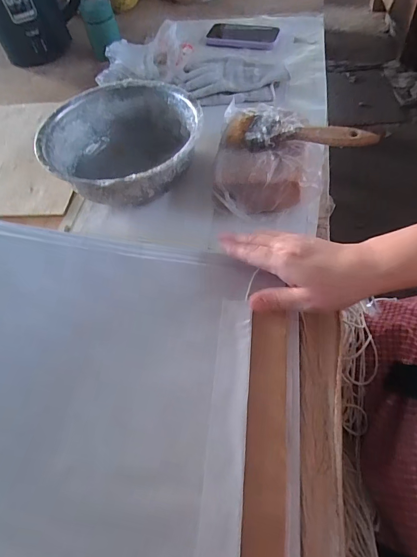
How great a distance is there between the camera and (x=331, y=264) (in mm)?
295

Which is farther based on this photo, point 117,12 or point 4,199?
point 117,12

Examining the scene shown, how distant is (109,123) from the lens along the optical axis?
1.721 feet

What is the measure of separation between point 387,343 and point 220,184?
268 millimetres

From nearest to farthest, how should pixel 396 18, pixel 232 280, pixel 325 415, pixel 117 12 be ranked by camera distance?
1. pixel 325 415
2. pixel 232 280
3. pixel 117 12
4. pixel 396 18

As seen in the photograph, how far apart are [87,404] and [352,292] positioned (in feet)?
0.801

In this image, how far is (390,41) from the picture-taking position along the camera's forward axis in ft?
6.684

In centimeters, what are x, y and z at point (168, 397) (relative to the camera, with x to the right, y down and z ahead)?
(-3.4, 10.2, 30.0)

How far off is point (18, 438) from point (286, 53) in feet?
2.455

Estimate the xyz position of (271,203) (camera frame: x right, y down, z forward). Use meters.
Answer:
(0.078, -0.093, 0.412)

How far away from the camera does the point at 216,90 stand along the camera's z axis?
0.576 m

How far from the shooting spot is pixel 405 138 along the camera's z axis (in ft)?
4.504

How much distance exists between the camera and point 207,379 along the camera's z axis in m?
0.309

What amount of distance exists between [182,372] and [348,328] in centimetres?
21.2

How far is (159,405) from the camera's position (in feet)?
0.968

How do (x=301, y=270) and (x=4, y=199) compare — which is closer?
(x=301, y=270)

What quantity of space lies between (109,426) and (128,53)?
0.630 m

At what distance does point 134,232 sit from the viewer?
0.445 meters

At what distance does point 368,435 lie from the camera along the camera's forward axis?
0.372 meters

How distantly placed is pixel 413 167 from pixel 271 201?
4.331ft

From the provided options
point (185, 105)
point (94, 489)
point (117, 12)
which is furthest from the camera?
point (117, 12)

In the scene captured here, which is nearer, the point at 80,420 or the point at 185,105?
the point at 80,420

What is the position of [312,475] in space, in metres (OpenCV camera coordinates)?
(0.085, 0.159, 0.286)
